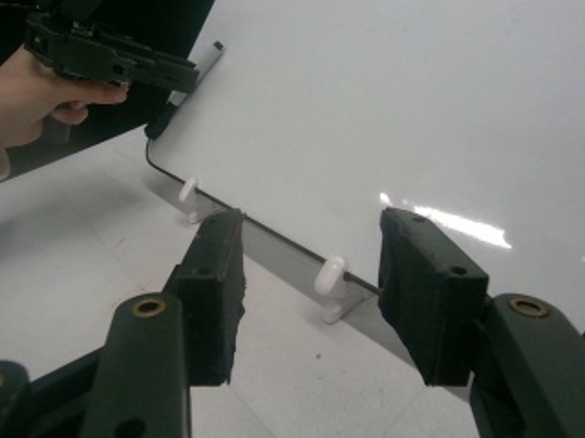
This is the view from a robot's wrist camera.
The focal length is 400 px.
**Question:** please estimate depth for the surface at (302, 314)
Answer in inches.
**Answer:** 9.6 inches

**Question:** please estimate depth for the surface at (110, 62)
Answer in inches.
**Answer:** 12.1 inches

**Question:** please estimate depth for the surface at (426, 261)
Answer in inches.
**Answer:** 3.1 inches

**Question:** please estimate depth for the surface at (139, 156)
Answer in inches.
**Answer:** 20.0 inches

